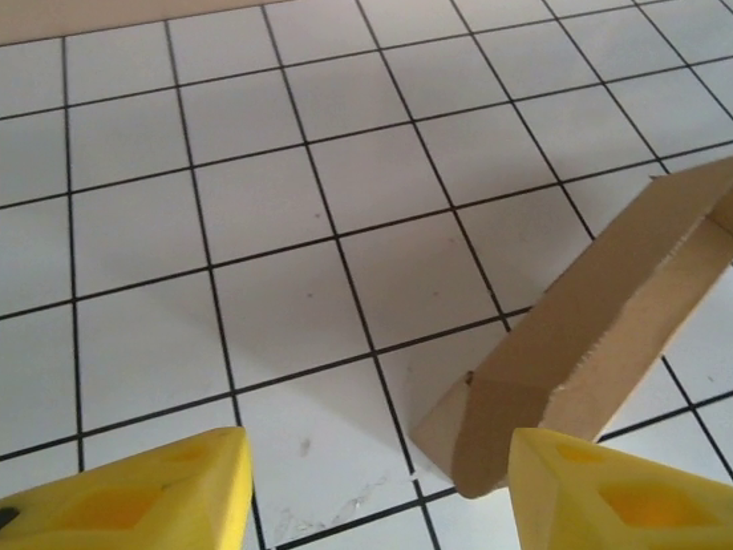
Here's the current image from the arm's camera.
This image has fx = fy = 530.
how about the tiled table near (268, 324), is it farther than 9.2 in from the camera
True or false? True
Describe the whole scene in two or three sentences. An open brown cardboard box or tray sits at the right on a white tiled surface with dark grid lines. Two yellow gripper fingers reach in from the bottom corners. The tiles have a few small marks, and a beige strip runs along the top left edge.
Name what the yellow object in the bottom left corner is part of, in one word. Gripper
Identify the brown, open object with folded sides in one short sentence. It is an open cardboard box or tray.
